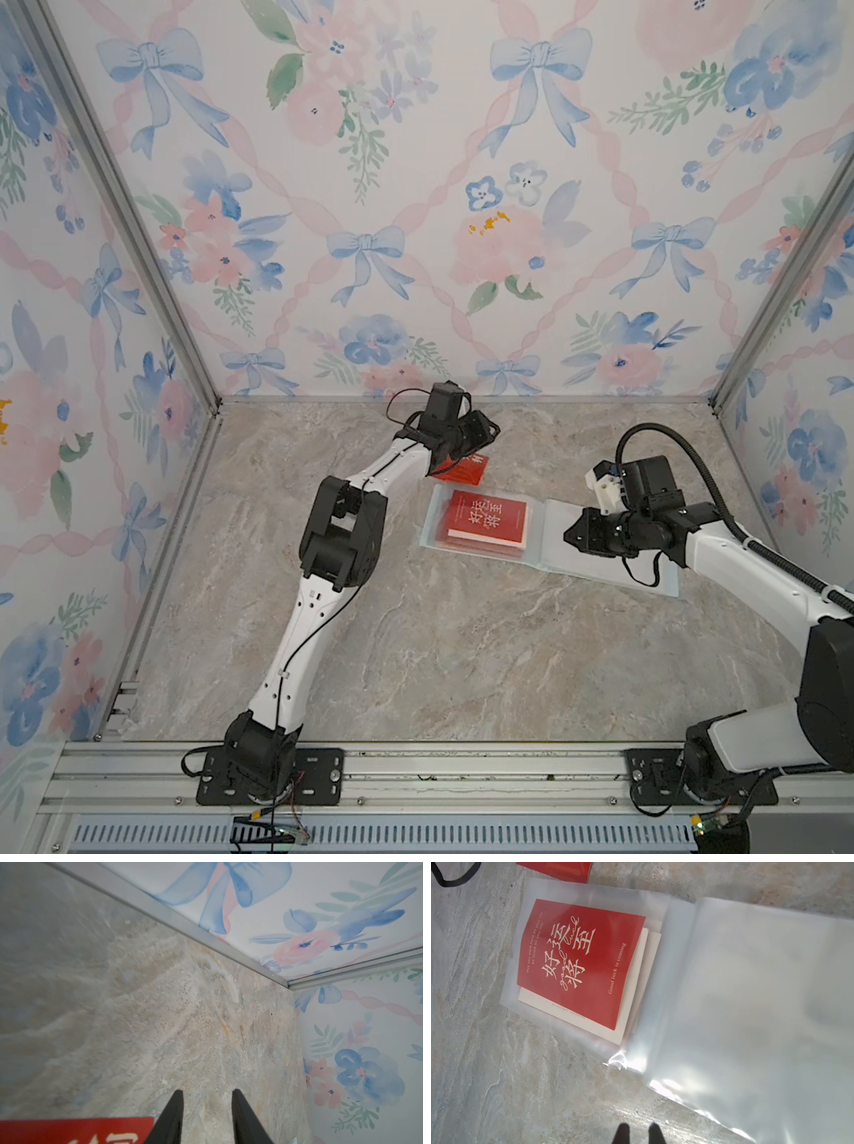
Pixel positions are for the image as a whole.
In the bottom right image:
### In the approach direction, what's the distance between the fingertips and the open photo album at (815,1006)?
Approx. 6.2 cm.

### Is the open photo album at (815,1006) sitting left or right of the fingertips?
Right.

